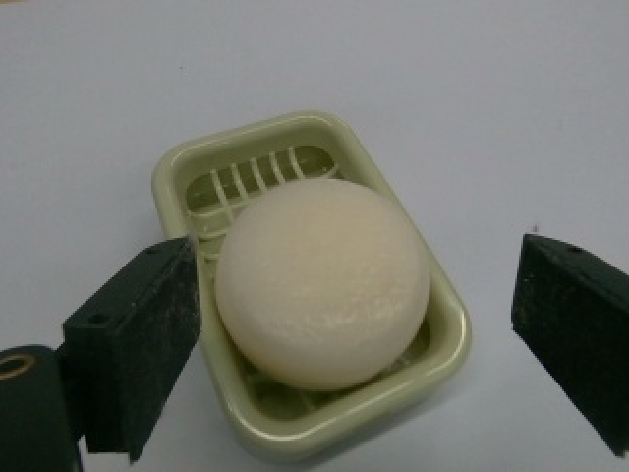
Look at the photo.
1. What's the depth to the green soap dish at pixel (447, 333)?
13.9 cm
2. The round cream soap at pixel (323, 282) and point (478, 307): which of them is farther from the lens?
point (478, 307)
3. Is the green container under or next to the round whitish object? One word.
under
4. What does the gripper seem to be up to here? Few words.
reaching to grasp something
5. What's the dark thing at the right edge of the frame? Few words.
black gripper finger
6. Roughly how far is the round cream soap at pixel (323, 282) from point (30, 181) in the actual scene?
15.5 cm
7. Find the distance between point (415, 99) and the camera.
23.9 cm
